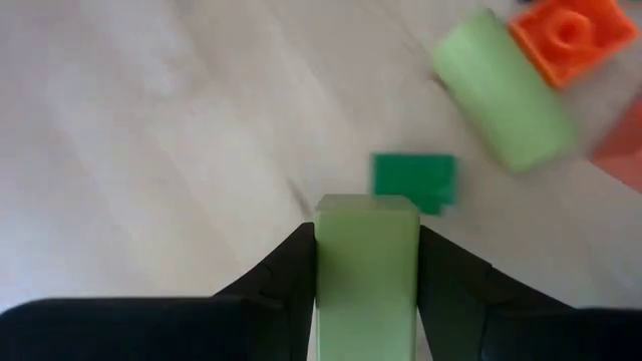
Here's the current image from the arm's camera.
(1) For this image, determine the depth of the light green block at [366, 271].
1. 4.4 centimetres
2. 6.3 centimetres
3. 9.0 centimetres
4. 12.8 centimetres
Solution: 3
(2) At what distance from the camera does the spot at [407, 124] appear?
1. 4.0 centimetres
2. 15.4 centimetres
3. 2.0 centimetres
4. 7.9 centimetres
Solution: 2
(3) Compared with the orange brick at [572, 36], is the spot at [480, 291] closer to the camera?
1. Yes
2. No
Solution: 1
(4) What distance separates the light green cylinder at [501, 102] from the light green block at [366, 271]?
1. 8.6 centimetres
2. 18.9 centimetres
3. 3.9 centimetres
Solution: 1
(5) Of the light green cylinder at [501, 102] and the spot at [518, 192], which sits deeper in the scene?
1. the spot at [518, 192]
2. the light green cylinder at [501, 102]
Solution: 1
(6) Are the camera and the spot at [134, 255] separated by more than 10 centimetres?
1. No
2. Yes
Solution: 2
